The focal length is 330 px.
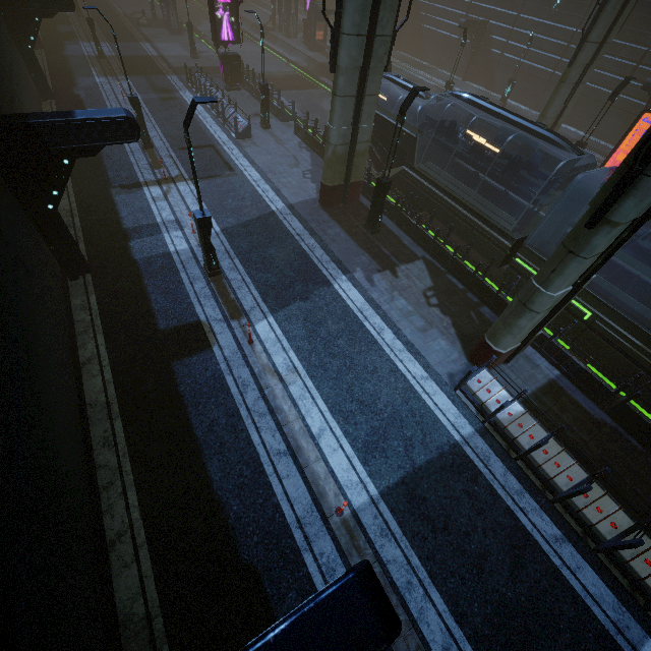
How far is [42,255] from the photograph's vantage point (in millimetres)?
10242

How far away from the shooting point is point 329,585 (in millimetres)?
3486

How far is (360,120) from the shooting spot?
1377cm

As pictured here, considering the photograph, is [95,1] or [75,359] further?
[95,1]

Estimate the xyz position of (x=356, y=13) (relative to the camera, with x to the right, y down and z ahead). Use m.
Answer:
(1.03, -10.38, 10.84)

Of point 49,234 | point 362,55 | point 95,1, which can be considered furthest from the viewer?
point 95,1

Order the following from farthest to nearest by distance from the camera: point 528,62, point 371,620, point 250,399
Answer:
point 528,62 → point 250,399 → point 371,620

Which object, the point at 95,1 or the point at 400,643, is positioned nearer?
the point at 400,643

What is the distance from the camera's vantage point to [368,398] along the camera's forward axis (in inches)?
385

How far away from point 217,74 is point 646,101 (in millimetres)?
34192

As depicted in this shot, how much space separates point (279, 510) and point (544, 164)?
27.3 m

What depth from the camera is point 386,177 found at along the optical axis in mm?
13617

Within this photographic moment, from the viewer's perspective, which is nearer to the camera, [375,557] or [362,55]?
[375,557]

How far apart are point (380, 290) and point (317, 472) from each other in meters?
7.28

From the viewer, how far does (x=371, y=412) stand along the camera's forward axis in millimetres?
9492

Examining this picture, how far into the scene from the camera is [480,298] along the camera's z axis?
1309cm

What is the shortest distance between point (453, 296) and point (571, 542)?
832 cm

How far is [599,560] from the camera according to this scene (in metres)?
7.72

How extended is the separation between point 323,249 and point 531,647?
42.9ft

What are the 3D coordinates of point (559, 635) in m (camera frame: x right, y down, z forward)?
(4.88, 6.44, 6.77)

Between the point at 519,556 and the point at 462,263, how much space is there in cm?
985

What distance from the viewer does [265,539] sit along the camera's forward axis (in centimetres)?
726

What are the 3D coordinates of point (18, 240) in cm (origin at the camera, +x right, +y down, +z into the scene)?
(-769, -213, 816)
